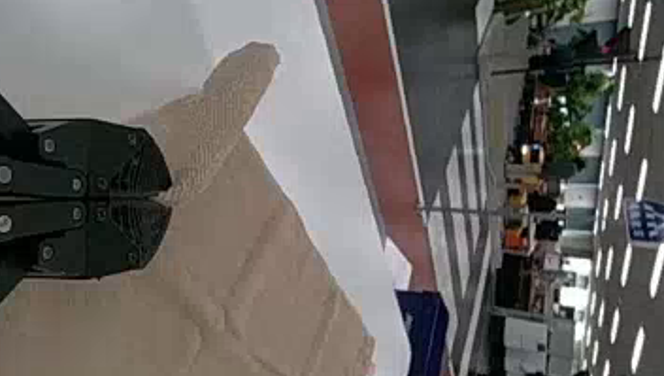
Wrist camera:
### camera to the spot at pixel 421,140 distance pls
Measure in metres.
3.79

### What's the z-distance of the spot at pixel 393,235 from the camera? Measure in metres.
3.23

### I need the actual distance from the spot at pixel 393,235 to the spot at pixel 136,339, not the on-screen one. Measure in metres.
3.00

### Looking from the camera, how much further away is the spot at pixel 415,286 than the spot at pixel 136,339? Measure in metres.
3.49

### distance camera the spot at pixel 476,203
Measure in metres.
6.43

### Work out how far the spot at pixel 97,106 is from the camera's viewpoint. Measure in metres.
0.27

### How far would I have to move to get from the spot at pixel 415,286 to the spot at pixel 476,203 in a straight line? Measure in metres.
3.08

